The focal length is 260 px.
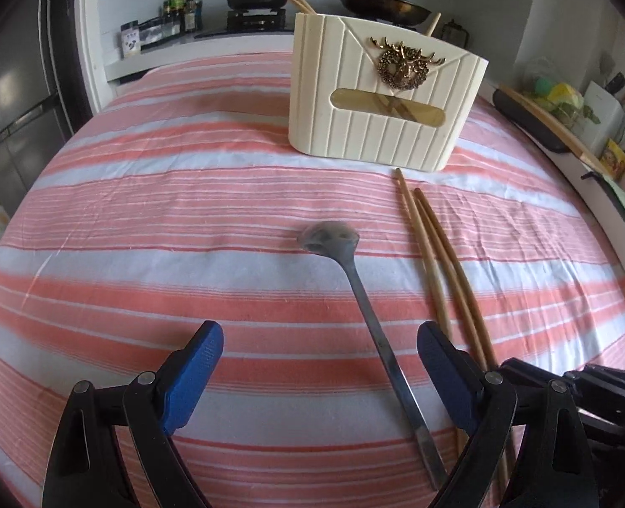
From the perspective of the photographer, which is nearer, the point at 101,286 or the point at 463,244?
the point at 101,286

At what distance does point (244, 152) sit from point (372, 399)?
8.26 inches

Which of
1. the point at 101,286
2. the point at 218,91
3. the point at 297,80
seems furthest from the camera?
the point at 218,91

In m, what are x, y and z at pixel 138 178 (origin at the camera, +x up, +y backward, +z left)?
(0.067, -0.185, 0.154)

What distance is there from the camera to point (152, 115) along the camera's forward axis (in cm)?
25.8

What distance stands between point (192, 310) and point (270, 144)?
16.2cm

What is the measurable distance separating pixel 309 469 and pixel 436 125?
250 mm

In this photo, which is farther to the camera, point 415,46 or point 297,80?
point 297,80

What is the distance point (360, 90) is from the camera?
0.17 meters

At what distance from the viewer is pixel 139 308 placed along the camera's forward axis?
12.3 centimetres

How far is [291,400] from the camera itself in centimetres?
10.6

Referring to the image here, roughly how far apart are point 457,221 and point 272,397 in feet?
0.60

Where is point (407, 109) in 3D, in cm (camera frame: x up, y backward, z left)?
(11.5, -17.4, -7.5)

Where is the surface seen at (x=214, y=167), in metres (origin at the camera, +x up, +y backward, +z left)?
(0.071, -0.197, 0.081)

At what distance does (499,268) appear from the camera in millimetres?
162

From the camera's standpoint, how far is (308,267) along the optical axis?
0.15 m

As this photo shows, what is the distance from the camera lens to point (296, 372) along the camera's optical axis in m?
0.11

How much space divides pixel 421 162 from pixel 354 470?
0.24 m

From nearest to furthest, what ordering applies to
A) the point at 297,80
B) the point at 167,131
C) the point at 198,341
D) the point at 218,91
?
the point at 198,341 → the point at 297,80 → the point at 167,131 → the point at 218,91

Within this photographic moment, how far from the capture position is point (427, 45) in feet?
0.41

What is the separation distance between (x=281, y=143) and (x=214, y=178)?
7.3 centimetres

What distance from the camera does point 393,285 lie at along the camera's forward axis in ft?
0.48

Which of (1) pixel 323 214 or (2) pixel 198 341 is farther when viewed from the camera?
(1) pixel 323 214
